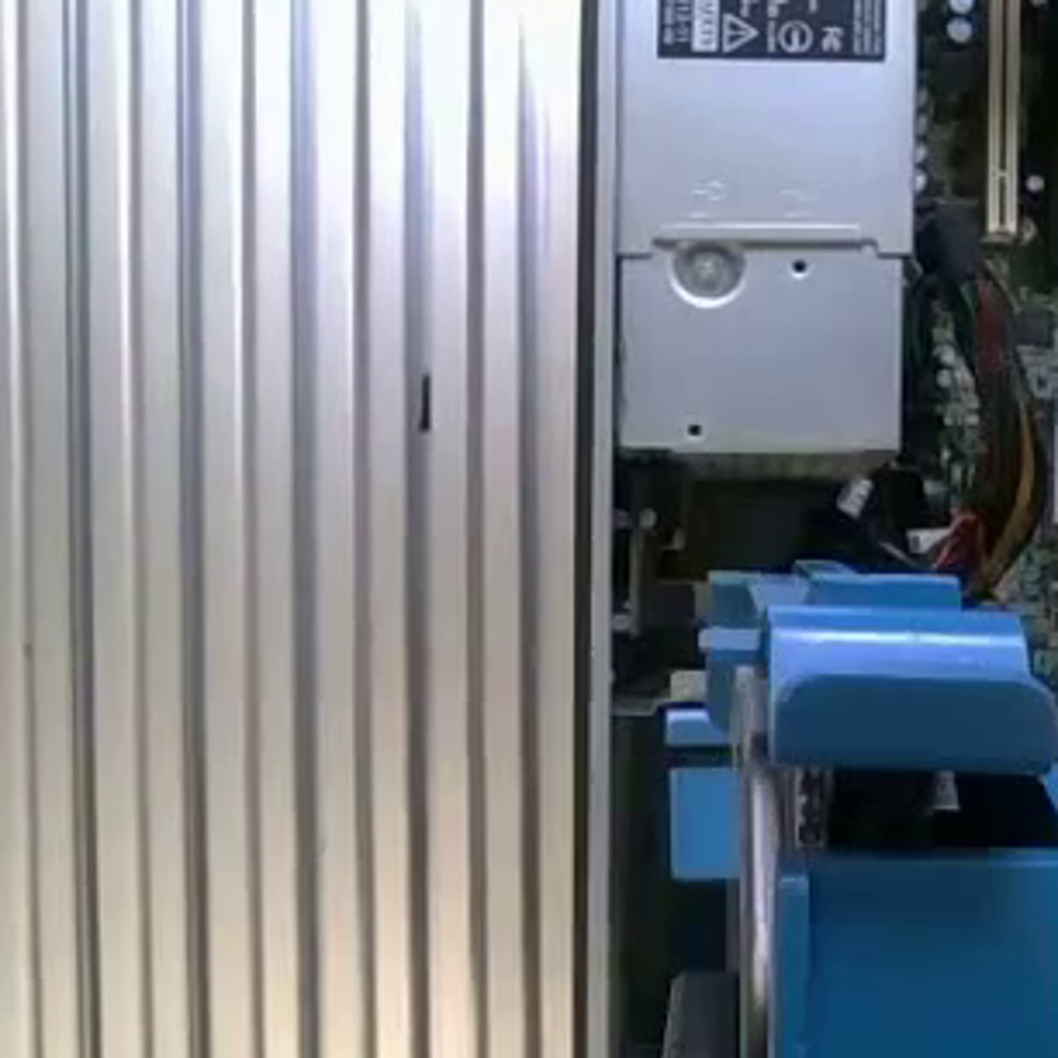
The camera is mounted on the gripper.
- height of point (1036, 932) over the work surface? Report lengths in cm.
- 37.2 cm
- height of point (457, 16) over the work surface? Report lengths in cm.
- 0.0 cm
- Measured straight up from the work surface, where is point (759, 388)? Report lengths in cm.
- 16.4 cm
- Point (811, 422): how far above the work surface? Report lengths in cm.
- 16.4 cm
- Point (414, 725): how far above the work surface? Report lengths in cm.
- 0.0 cm
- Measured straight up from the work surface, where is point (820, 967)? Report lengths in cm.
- 37.2 cm
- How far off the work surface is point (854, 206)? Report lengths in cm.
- 16.6 cm
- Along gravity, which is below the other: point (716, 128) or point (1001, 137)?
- Point (1001, 137)
